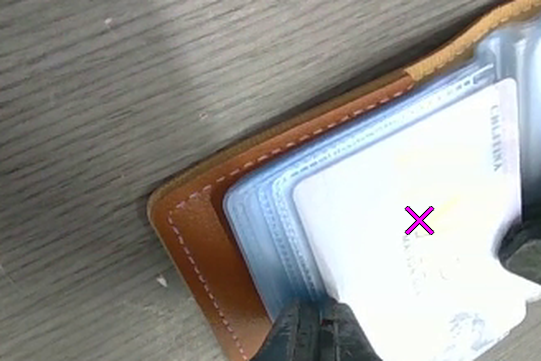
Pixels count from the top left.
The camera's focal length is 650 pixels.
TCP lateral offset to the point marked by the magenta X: right by 24 millimetres
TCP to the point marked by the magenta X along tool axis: 15 millimetres
